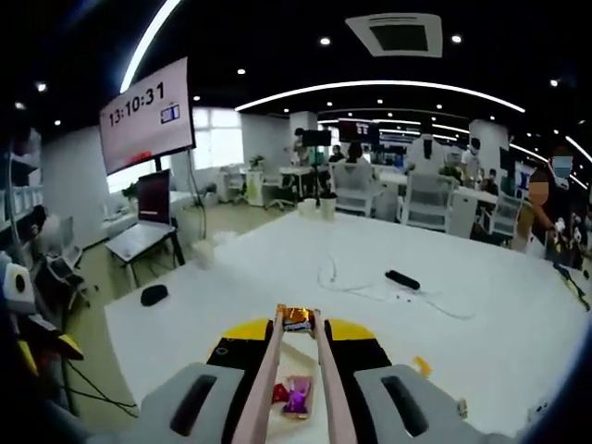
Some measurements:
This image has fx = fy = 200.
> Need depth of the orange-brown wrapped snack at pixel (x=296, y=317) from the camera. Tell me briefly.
About 0.12 metres.
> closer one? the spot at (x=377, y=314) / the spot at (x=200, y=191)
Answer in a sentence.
Pretty sure it's the spot at (x=377, y=314).
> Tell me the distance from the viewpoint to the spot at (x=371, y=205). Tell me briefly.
Somewhere near 1.93 metres.
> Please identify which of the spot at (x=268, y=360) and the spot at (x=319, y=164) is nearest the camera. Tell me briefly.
the spot at (x=268, y=360)
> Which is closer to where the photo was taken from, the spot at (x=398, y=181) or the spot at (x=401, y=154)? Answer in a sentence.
I'd say the spot at (x=398, y=181).
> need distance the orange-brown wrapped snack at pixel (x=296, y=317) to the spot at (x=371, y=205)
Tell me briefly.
Best guess: 1.99 metres.
